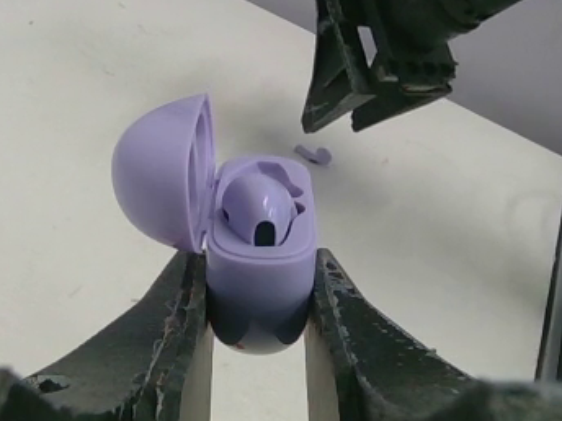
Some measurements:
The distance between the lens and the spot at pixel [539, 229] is 59 centimeters.
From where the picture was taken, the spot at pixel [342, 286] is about 12 centimeters away.
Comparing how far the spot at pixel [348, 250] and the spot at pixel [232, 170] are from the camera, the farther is the spot at pixel [348, 250].
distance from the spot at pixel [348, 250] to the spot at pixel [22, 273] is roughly 23 centimeters
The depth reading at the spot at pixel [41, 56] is 55 centimeters.
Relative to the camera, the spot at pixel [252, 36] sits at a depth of 71 centimeters.
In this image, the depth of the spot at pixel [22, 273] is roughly 37 centimeters.
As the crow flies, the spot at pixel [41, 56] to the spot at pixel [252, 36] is 25 centimeters.
